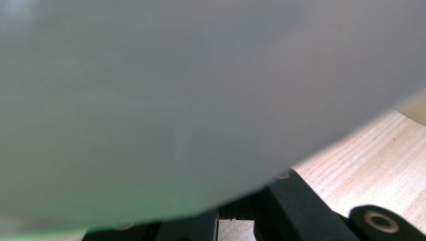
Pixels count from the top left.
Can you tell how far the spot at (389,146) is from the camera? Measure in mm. About 146 mm
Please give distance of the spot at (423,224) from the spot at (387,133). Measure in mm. About 55 mm
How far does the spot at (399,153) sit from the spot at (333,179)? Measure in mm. About 51 mm
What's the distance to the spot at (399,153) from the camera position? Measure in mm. About 144 mm
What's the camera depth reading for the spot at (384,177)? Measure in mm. About 134 mm
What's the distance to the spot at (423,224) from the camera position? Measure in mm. About 116 mm
